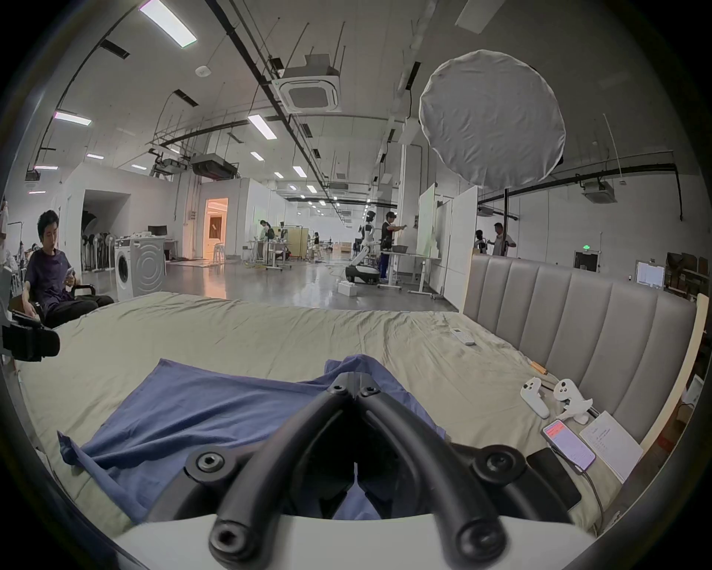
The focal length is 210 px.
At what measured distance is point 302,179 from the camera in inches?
293.29

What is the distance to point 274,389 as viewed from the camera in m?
0.41

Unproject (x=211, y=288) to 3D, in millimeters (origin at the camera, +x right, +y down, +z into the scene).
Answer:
(-2580, 61, 3175)

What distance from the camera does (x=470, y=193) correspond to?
2.46 metres

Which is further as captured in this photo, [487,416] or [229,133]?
[229,133]

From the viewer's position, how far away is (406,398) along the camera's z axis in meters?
0.43

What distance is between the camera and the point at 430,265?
14.282 feet

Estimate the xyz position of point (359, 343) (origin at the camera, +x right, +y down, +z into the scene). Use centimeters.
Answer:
(1.2, 20.1, 71.3)

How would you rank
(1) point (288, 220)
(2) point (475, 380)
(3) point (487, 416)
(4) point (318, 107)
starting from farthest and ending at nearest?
(1) point (288, 220), (4) point (318, 107), (2) point (475, 380), (3) point (487, 416)

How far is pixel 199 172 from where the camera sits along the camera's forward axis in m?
5.10

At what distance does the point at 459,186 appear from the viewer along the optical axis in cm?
625.1

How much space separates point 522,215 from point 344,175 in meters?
7.48

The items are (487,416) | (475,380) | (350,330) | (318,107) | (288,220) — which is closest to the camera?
(487,416)

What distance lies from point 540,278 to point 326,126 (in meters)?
7.47

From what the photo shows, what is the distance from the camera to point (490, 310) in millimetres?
848

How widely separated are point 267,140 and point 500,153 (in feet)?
24.53

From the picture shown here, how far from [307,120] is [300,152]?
1270 millimetres

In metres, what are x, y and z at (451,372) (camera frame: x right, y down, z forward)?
(0.279, 0.254, 0.542)

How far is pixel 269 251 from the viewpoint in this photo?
6.12 metres

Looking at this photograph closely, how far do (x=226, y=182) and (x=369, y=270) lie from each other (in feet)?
20.36

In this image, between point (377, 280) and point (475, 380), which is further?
point (377, 280)

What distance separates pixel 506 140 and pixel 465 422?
1267mm

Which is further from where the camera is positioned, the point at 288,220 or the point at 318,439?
the point at 288,220
